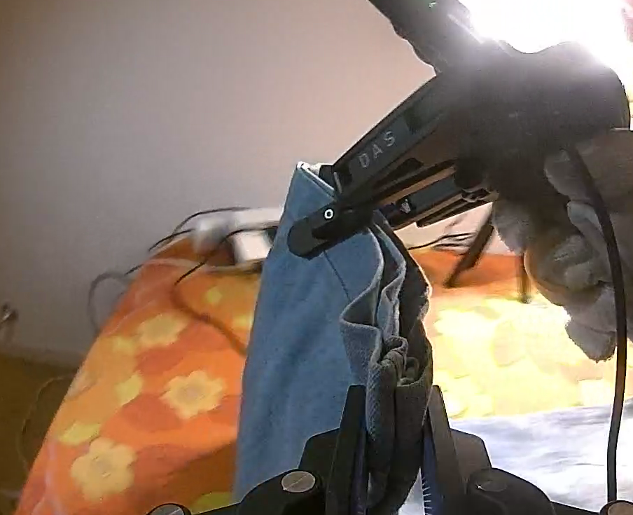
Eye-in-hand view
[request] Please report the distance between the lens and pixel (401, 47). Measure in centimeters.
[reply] Maybe 56.5 centimeters.
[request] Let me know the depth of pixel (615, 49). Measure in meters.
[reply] Roughly 0.454 meters from the viewpoint.
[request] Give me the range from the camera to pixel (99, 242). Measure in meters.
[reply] Somewhere near 0.715 meters.
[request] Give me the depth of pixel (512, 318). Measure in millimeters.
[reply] The camera is 541 millimeters from pixel (512, 318).
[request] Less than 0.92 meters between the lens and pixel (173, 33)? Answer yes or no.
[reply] Yes.
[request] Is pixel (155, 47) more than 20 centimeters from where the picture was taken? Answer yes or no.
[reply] Yes.
